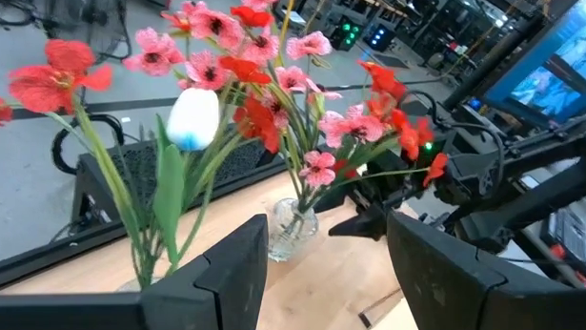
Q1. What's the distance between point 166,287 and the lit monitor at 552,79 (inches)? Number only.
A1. 53.6

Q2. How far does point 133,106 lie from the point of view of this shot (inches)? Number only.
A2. 69.2

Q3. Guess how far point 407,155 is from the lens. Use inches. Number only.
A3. 16.3

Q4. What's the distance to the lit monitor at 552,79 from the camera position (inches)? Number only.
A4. 40.4

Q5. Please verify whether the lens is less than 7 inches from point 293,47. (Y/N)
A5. N

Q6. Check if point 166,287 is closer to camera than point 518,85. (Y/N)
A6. Y

